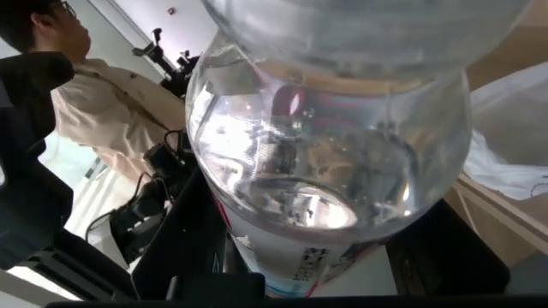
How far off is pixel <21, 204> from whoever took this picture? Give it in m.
About 0.23 m
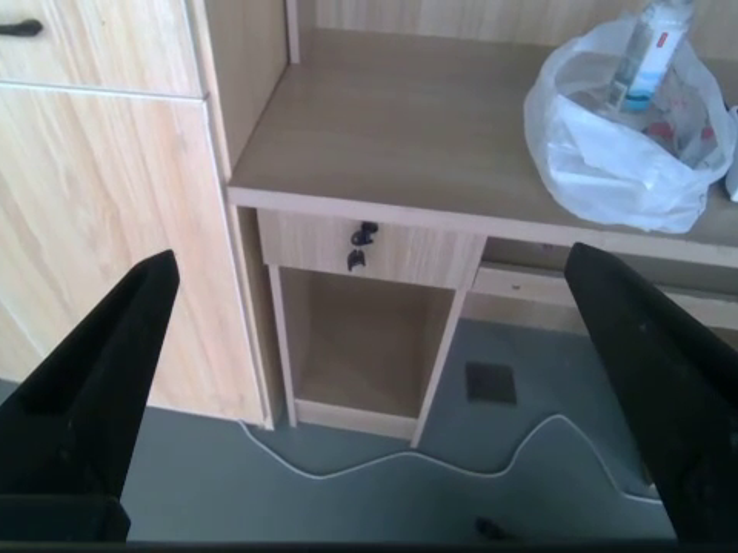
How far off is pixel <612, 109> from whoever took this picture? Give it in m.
About 0.66 m
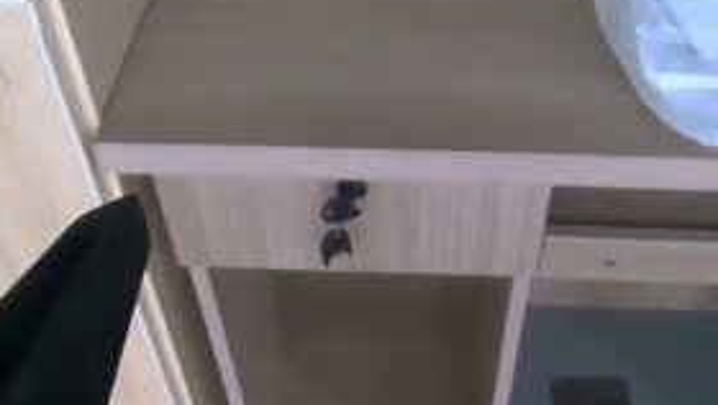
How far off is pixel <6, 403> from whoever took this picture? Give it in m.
About 0.09 m
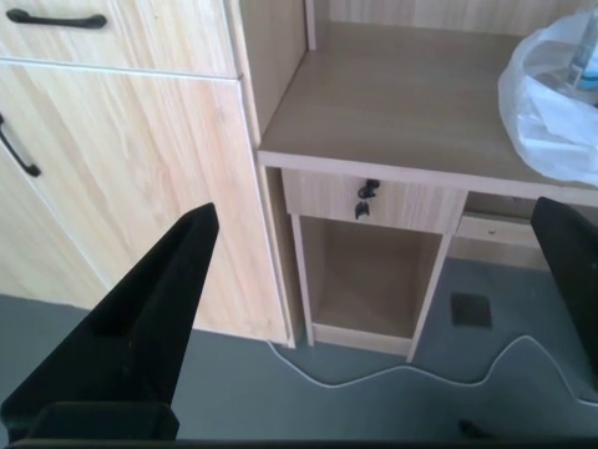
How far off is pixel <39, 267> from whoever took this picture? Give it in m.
About 0.98 m
